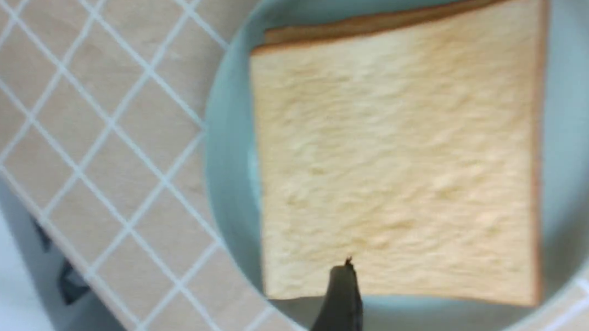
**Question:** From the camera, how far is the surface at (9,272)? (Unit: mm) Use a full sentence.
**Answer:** In this image, the depth of the surface at (9,272) is roughly 426mm.

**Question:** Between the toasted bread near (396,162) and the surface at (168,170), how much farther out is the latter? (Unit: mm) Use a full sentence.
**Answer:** Seen from the camera, the surface at (168,170) lies further off than the toasted bread near (396,162) by about 73mm.

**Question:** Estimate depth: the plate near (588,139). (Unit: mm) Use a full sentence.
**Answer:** From the look of it, the plate near (588,139) is 198mm from the camera.

